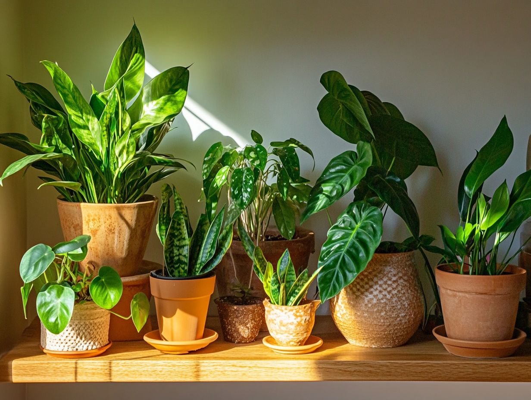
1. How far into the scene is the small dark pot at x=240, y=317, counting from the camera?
1.41 metres
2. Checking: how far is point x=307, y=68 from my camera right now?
1.63 metres
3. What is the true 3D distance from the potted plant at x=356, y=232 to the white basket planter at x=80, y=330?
0.49 metres
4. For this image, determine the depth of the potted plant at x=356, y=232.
1.32 metres
